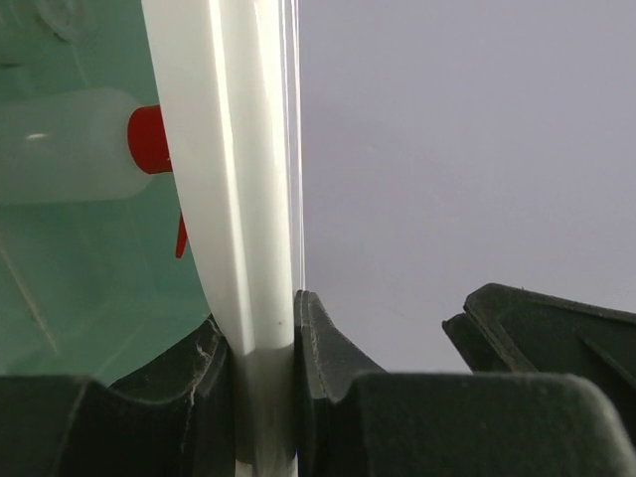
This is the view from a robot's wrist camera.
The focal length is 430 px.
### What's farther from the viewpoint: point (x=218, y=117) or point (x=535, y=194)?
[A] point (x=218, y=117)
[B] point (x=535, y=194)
[B] point (x=535, y=194)

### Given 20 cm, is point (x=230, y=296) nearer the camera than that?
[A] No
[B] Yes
[B] Yes

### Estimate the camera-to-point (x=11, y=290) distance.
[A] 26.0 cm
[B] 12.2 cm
[A] 26.0 cm

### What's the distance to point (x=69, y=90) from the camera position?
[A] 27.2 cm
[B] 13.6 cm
[A] 27.2 cm

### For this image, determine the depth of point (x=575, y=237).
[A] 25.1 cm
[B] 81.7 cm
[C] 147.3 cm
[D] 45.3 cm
[D] 45.3 cm

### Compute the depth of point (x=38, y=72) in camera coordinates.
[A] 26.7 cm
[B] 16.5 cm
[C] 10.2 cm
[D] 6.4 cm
[A] 26.7 cm

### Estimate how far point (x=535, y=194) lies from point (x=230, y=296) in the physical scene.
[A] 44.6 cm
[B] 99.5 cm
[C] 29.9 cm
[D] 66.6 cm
[A] 44.6 cm

